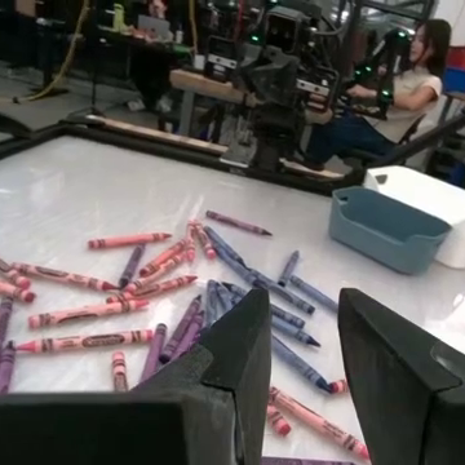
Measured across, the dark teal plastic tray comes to 15 centimetres.
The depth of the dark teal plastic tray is 62 centimetres.
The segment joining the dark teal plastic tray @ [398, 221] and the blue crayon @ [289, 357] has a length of 35 centimetres.
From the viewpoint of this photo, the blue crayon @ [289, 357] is 34 centimetres away.
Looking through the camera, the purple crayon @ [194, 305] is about 37 centimetres away.
